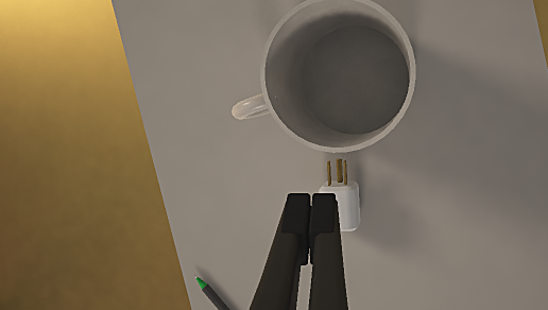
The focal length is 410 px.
Judging by eye, the charger located at (x=344, y=196) is 12.0 inches from the camera.
Depth-wise, of the pen located at (x=220, y=305) and the mug located at (x=335, y=73), the nearer is the mug.
The 3D distance between the mug located at (x=335, y=73) and the surface at (x=235, y=32) comes to 3.6 inches.
In this image, the depth of the surface at (x=297, y=69) is roughly 12.3 inches.
The surface at (x=285, y=93) lies at roughly 11.1 inches from the camera.
The surface at (x=418, y=225) lies at roughly 12.5 inches from the camera.
